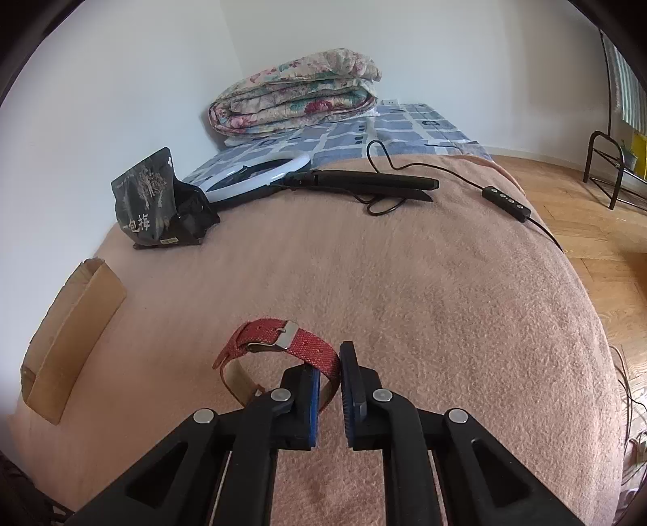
greater camera distance (the surface at (260, 410), the black stand at (364, 182)): The black stand at (364, 182)
the red watch at (278, 344) z-depth: 10 centimetres
camera distance the folded quilt at (294, 93) minus the pink blanket at (404, 283): 60 centimetres
